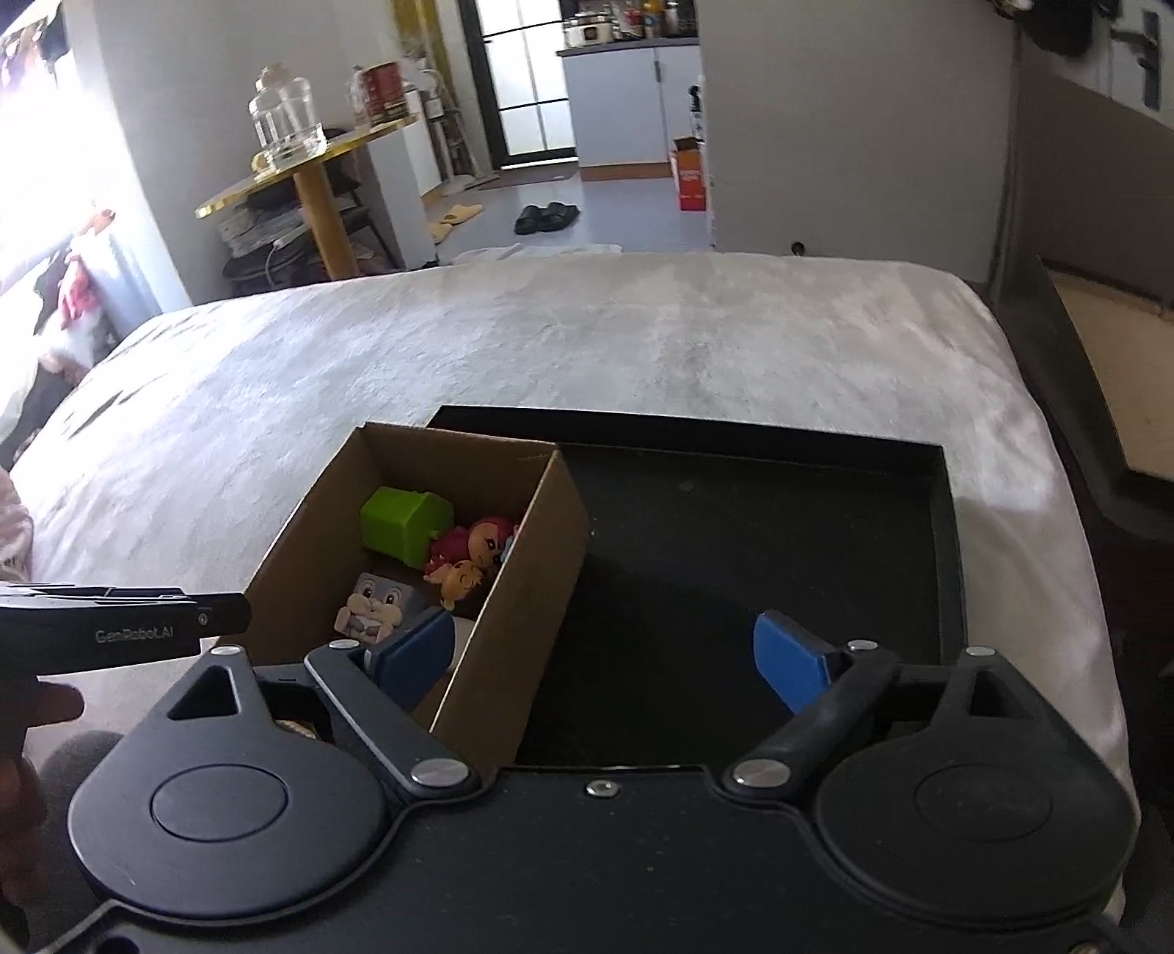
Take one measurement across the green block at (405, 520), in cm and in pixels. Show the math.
Physical span: about 4.3 cm
Opposite edges: (390, 556), (418, 492)
Apparent span = sqrt((418 - 390)^2 + (556 - 492)^2) = 70 px
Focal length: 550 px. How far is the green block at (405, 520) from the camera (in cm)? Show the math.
Depth = focal length * physical span / apparent span = 550 * 4.3 / 70 = 33.8 cm
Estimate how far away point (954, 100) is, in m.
0.922
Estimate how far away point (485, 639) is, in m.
0.220
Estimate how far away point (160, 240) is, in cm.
110.3
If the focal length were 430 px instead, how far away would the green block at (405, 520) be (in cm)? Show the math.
Depth = focal length * physical span / apparent span = 430 * 4.3 / 70 = 26.4 cm
